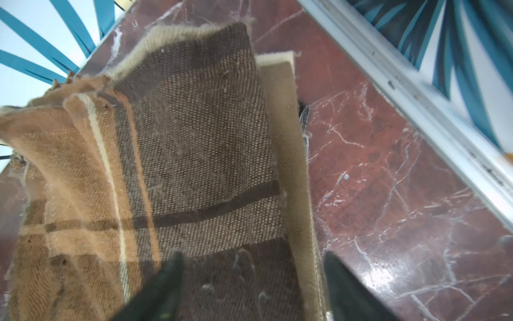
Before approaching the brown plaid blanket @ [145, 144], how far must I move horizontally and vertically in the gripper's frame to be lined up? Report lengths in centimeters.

Left 7.7 centimeters, up 3.9 centimeters

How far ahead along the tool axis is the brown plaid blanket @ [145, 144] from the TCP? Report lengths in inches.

2.2 inches

